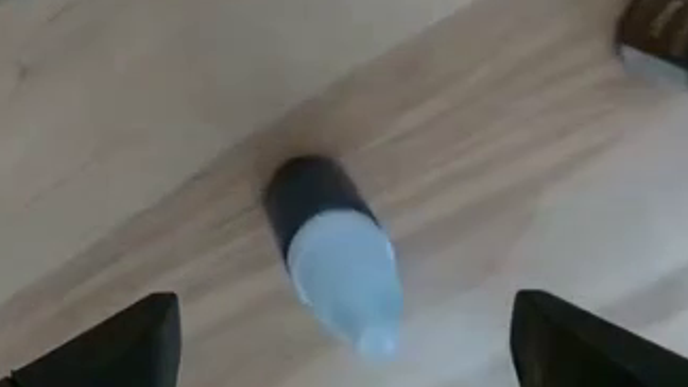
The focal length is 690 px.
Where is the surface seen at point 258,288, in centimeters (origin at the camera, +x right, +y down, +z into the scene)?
(-2.0, 2.1, 15.5)

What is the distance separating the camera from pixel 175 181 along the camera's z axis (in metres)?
0.138

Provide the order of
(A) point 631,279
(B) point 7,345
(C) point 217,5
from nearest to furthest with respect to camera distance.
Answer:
(C) point 217,5 < (B) point 7,345 < (A) point 631,279

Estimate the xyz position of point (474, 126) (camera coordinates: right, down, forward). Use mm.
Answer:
(28, -14, 151)

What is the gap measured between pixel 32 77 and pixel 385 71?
2.65 inches

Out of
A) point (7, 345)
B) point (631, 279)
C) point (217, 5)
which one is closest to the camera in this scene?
point (217, 5)

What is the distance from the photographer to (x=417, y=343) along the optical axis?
0.176 metres

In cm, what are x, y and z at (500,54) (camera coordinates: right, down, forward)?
(3.2, -2.8, 14.5)

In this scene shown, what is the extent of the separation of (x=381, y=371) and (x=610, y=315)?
2.53 inches

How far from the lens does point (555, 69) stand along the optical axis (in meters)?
0.150

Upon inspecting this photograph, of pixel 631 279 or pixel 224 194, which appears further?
pixel 631 279

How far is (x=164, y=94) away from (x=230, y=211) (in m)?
0.029

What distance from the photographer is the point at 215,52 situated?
0.129m

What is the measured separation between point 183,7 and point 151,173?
3.4 centimetres

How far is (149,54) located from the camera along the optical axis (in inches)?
4.94

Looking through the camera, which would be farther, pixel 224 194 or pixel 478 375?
pixel 478 375

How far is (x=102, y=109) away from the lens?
0.128 m

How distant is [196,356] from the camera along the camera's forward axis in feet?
0.524

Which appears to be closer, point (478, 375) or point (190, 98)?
point (190, 98)

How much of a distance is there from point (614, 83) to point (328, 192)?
0.071 meters

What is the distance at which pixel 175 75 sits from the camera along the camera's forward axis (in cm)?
12.8

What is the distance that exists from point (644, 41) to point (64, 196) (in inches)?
4.66

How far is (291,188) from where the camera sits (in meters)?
0.134
